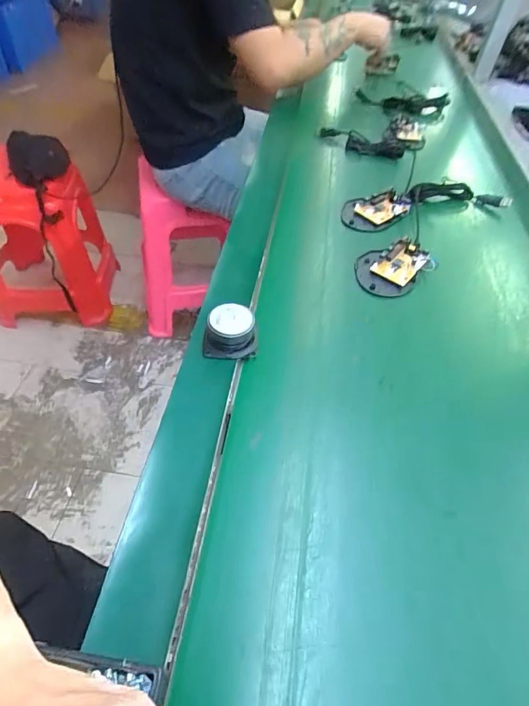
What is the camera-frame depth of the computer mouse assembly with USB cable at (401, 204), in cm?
58.3
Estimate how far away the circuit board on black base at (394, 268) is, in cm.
48.9
